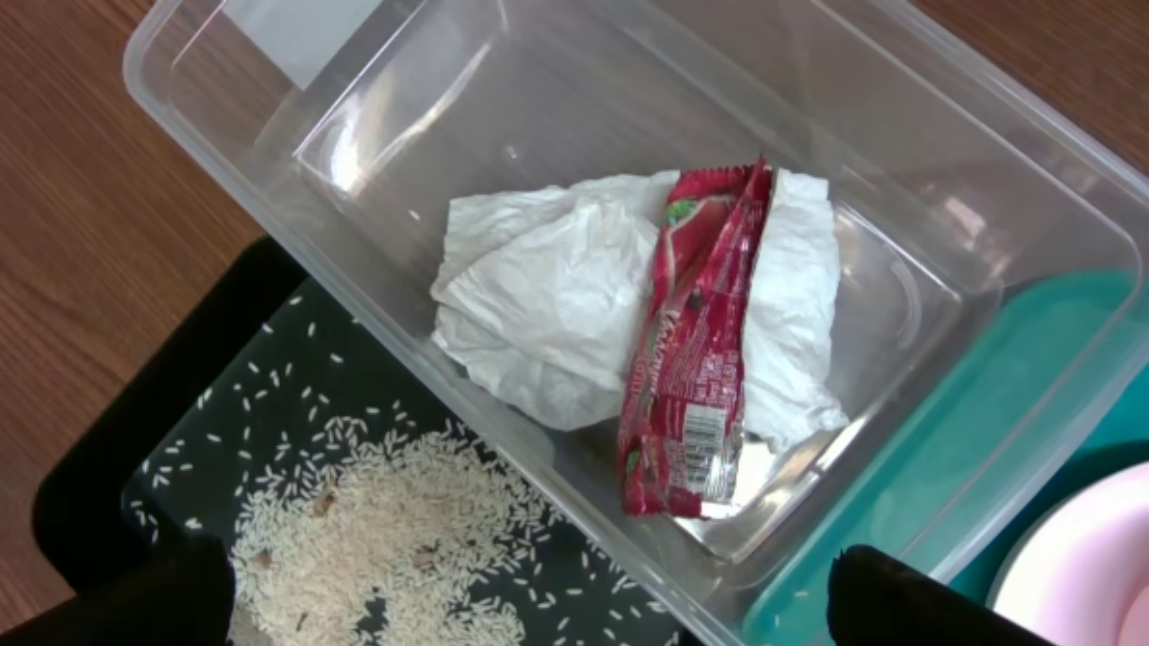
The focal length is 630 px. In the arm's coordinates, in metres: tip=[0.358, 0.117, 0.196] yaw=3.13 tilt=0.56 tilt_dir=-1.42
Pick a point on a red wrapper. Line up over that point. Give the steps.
Red wrapper: at (679, 430)
Where the gripper would land: (562, 489)
Gap right in the picture ≈ 0.042 m
Gap up in the picture ≈ 0.016 m
Picture right, in the arm's axes = (cos(yaw), sin(yaw)) = (cos(3.13), sin(3.13)) = (-1.000, 0.012)
Picture up, in the arm's axes = (-sin(yaw), cos(yaw)) = (-0.012, -1.000)
Move = gap right × picture right + gap up × picture up = 0.042 × (-1.000, 0.012) + 0.016 × (-0.012, -1.000) = (-0.042, -0.015) m
Goal = tip + move = (0.358, 0.117) + (-0.042, -0.015) = (0.316, 0.102) m
Length of the move = √((-0.042)² + (-0.015)²) = 0.045 m
Lined up before moving (within 0.02 m)? 0.045 ≥ 0.02, so no
